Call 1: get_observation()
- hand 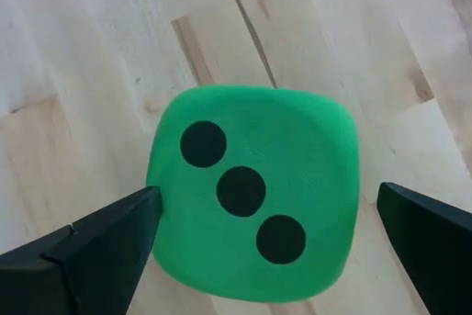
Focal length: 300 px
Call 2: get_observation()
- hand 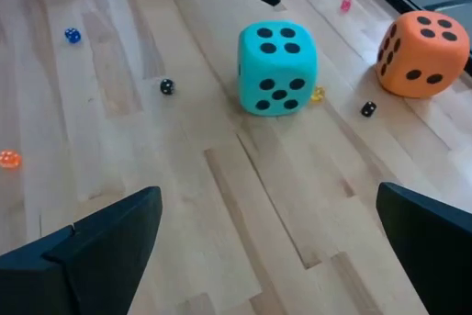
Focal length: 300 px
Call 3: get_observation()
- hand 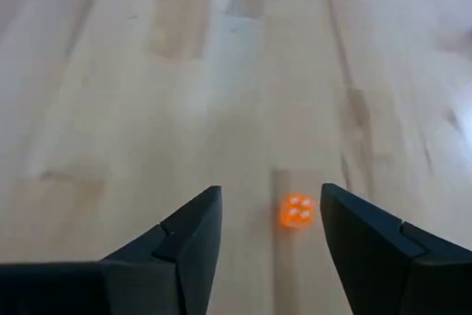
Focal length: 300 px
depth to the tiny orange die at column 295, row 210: 15.3 cm
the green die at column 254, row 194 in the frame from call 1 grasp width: 7.0 cm
